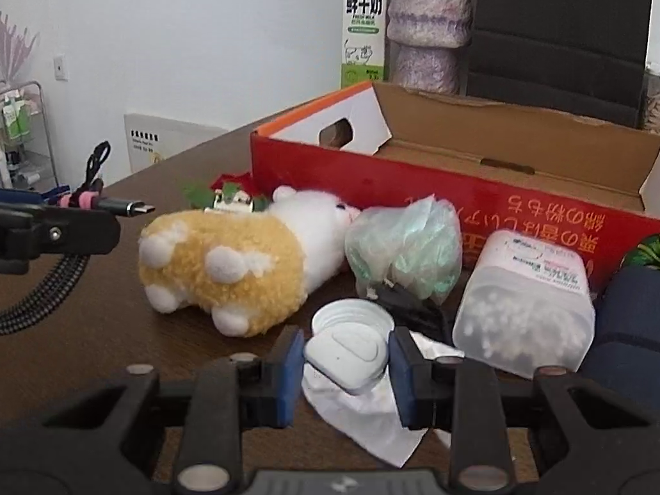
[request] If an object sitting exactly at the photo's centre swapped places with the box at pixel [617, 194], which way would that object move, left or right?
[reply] right
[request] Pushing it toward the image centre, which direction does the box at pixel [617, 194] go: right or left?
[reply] left
